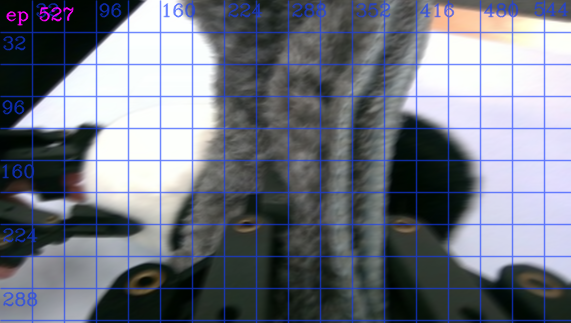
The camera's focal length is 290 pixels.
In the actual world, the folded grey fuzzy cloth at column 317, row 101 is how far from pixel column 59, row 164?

206 millimeters

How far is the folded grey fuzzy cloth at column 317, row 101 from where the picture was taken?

84 millimeters

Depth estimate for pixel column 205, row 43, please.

407 millimeters

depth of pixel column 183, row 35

433 millimeters

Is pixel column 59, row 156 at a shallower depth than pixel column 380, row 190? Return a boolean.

false

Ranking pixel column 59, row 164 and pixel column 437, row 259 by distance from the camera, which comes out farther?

pixel column 59, row 164

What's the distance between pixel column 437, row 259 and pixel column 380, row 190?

19 millimeters

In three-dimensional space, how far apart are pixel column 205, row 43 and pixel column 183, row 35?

52 millimeters

